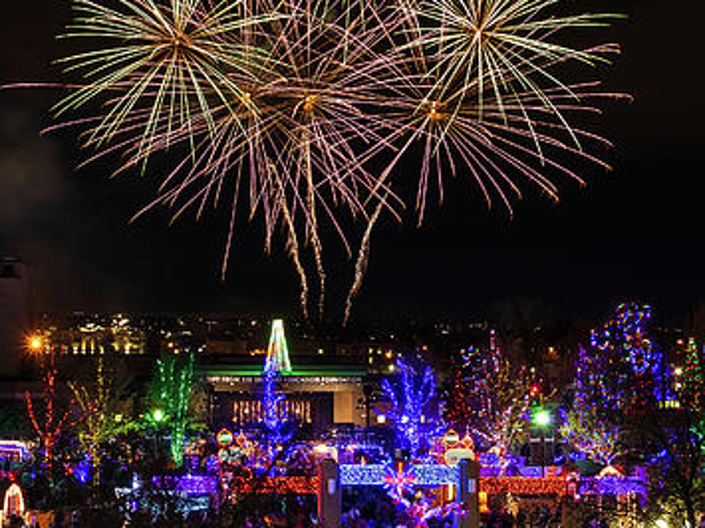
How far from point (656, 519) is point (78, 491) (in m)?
11.2

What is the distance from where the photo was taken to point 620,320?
171 ft

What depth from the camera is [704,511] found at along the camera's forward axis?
22092 mm

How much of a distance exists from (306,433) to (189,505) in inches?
1810

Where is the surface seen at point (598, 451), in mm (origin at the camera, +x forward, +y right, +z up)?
(52584, 7798, -6005)

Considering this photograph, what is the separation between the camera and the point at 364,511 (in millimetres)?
48178

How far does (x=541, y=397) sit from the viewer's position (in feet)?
237

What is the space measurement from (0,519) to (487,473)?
16.1m

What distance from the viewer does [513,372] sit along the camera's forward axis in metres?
67.9

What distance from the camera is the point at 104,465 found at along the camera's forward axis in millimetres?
32295

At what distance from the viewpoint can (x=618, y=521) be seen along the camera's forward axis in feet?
84.6

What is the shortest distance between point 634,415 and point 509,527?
16.8 meters

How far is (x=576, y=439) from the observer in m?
56.8

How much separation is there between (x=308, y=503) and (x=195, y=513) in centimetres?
2395

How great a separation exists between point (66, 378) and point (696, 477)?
2200 inches

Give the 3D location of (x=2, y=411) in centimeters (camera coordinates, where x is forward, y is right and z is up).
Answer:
(7379, -1642, -700)

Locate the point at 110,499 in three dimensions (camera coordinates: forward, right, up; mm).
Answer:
(24525, -3753, -3658)

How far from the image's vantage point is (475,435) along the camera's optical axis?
209ft
